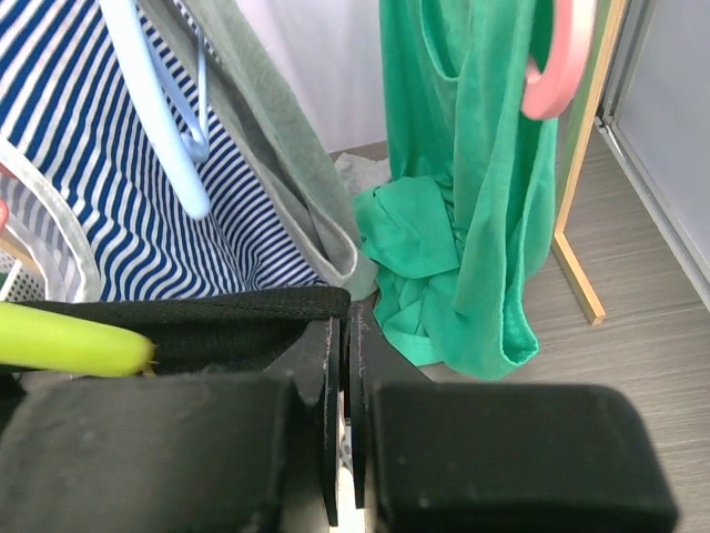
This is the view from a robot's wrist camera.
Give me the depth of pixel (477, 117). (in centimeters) 26 centimeters.
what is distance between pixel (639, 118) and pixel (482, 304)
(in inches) Somewhere around 20 inches.
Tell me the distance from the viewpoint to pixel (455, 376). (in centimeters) Maybe 52 centimeters.
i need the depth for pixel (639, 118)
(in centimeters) Estimated at 66 centimeters.
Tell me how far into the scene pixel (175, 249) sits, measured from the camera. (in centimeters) Estimated at 32 centimeters.
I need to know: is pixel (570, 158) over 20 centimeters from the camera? Yes
